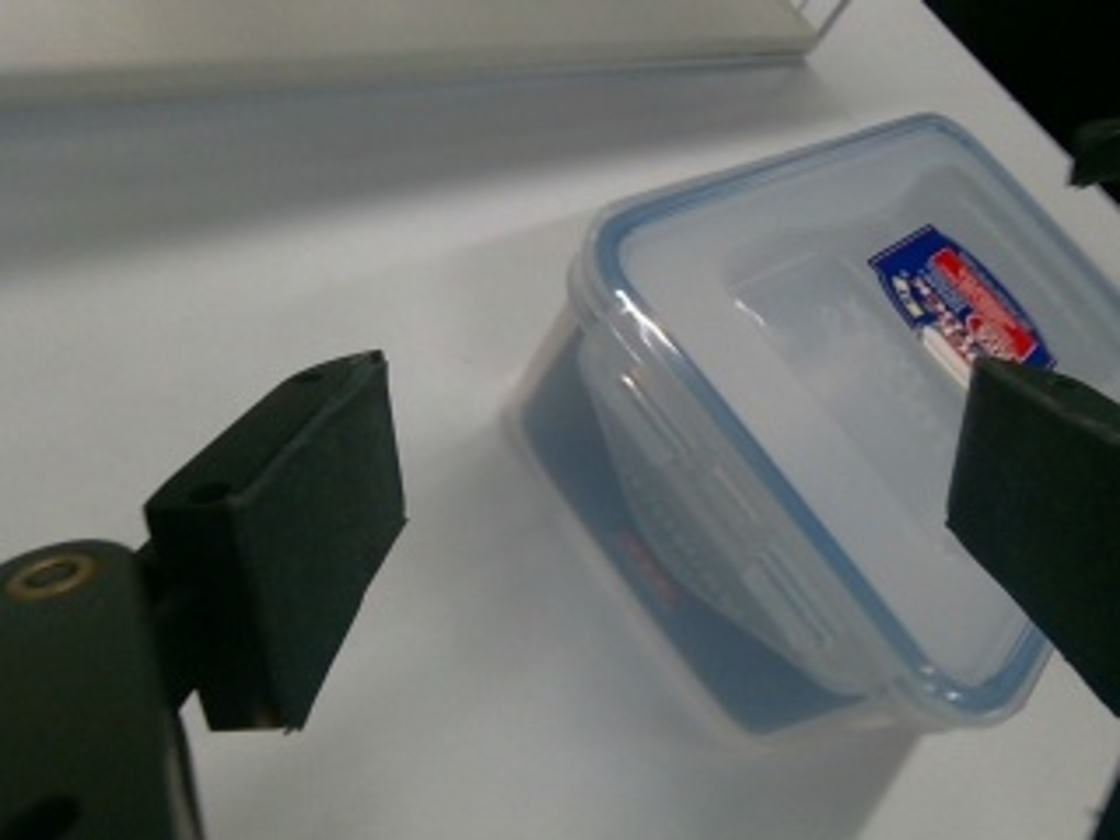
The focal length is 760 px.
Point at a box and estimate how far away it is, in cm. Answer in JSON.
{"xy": [799, 288], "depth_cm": 16.9}
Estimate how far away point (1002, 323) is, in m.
0.20
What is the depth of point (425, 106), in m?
0.25
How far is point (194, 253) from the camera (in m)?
0.18
